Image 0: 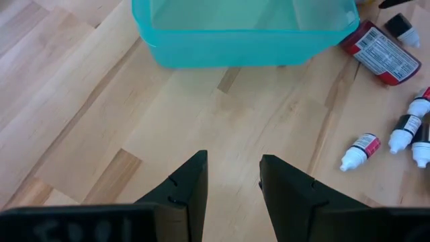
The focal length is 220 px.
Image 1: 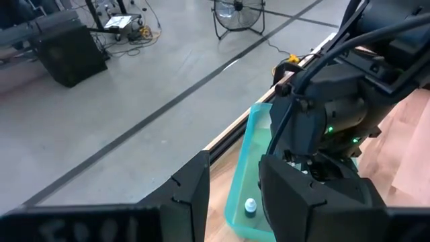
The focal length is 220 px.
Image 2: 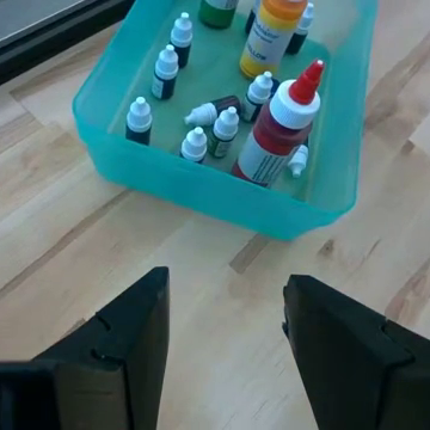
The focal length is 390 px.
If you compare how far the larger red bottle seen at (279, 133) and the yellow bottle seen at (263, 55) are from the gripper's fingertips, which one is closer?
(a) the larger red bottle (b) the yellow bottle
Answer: (a) the larger red bottle
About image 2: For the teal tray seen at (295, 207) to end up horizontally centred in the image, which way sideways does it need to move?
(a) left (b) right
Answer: (a) left
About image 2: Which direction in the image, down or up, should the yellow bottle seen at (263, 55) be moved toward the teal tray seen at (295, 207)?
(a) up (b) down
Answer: (b) down
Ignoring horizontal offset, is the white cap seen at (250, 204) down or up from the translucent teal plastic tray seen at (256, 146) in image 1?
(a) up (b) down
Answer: (b) down
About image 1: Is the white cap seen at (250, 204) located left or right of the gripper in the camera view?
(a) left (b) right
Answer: (b) right
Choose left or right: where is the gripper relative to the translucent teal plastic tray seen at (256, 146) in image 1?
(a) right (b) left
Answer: (b) left
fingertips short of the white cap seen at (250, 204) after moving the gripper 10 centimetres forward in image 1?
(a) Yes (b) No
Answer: (a) Yes
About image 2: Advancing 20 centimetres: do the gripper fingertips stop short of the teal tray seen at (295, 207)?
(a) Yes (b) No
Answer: (b) No
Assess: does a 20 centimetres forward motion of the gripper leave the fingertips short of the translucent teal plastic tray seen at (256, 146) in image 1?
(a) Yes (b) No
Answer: (a) Yes
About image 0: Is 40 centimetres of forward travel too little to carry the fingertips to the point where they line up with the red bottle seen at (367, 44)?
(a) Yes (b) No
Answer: (b) No
